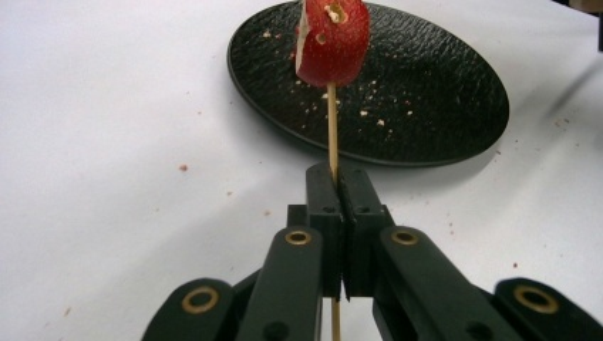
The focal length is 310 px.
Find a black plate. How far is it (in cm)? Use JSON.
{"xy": [424, 103], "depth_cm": 22.8}
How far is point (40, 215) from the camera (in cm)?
14.9
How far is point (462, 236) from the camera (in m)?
0.169
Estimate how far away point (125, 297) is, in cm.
13.0
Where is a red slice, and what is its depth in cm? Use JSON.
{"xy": [333, 22], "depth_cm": 8.1}
